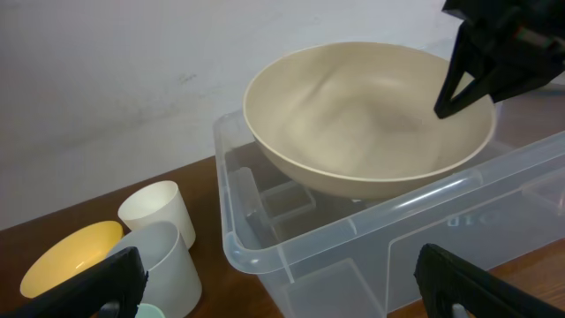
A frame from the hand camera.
distance point 241,268 and point 439,75
Options: 266 millimeters | 524 millimeters
Answer:
266 millimeters
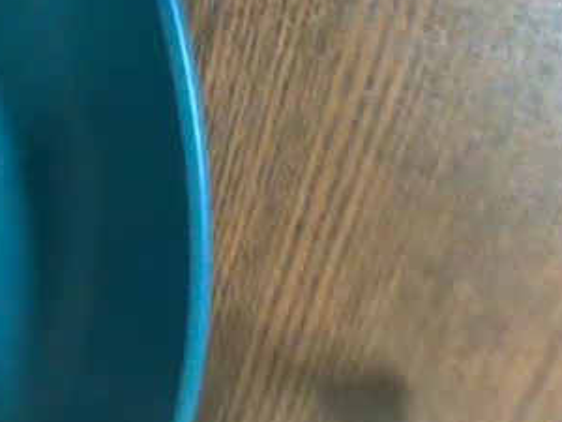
distance point 242,34 and point 340,272
Options: 46 millimeters | 27 millimeters
Answer:
46 millimeters
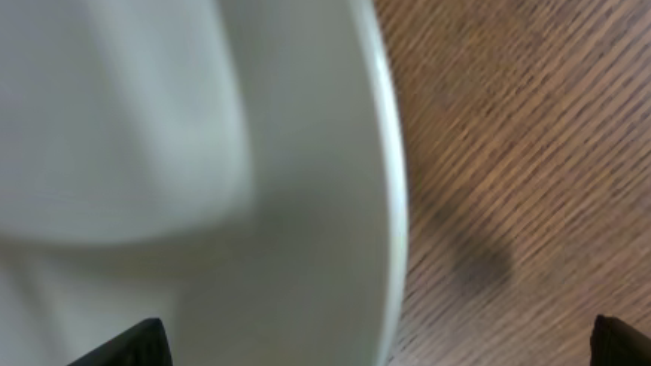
distance point 70,284 and point 337,18
Options: 198 millimeters | 111 millimeters | 353 millimeters
Answer:
111 millimeters
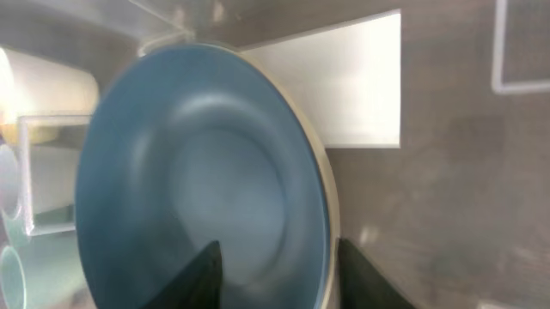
distance point 322,118 and point 415,88
Options: 54 millimeters | 95 millimeters
Answer:
54 millimeters
